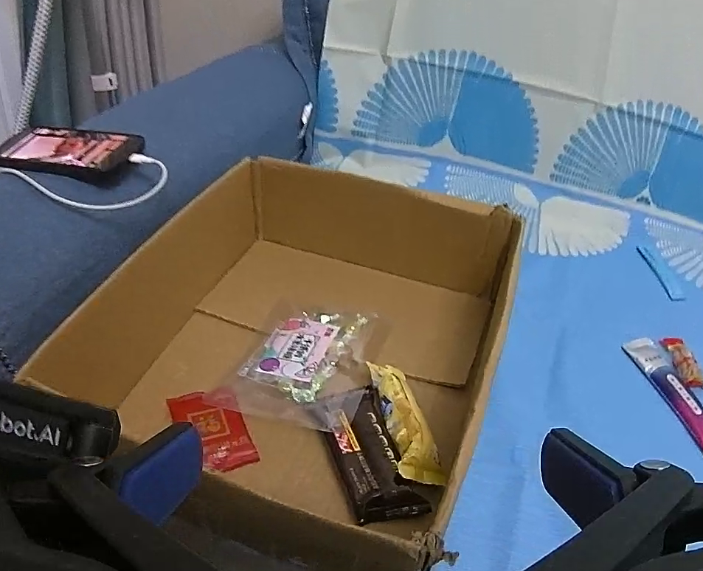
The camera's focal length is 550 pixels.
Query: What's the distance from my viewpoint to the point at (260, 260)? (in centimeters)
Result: Approximately 57.4 centimeters.
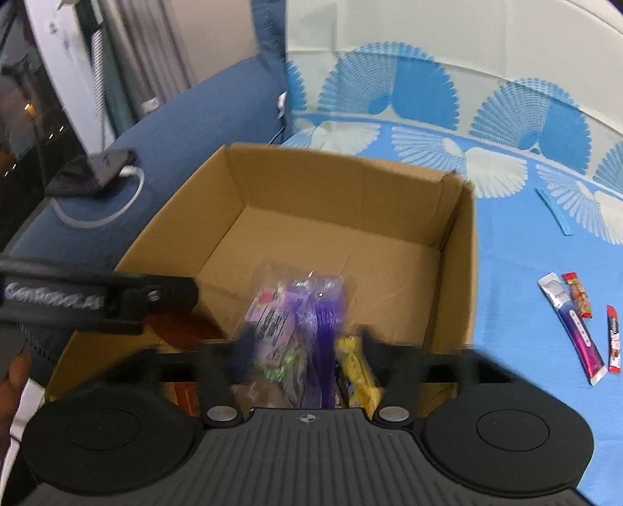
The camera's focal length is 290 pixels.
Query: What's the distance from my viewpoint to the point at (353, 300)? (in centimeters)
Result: Approximately 29.2 centimeters.
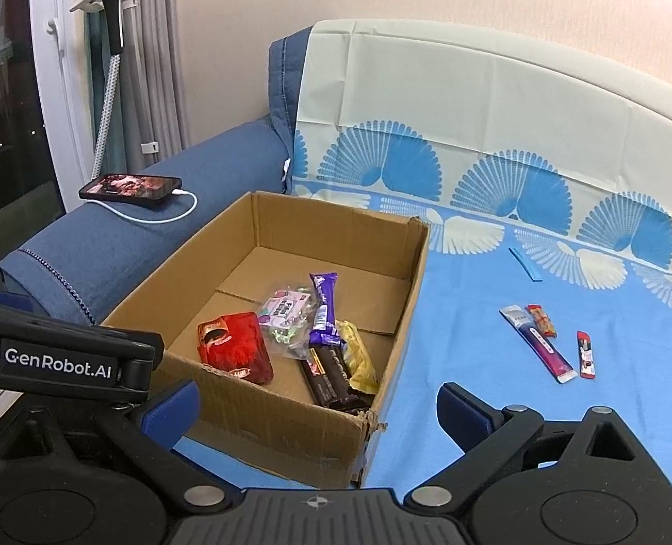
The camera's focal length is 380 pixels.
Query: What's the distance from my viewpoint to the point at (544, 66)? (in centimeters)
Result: Approximately 62.4 centimeters.
